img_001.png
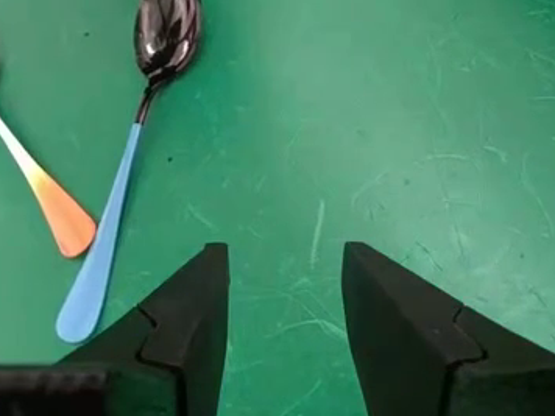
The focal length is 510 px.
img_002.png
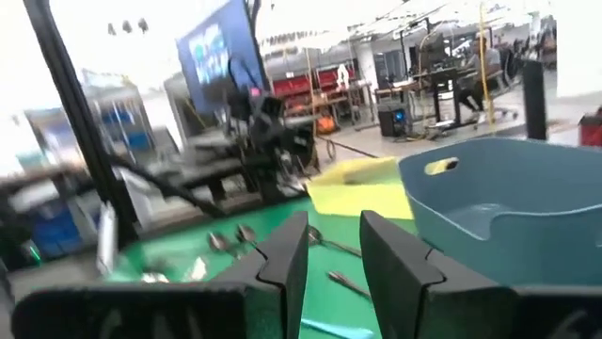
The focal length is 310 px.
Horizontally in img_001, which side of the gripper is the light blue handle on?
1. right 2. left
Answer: 2
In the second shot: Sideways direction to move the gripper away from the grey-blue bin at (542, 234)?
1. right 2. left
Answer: 2
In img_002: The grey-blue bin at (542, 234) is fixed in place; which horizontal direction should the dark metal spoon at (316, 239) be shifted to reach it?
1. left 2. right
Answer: 2
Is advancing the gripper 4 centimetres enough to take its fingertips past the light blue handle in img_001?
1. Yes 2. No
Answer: 2
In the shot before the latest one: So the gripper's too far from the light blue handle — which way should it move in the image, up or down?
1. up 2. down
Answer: 2
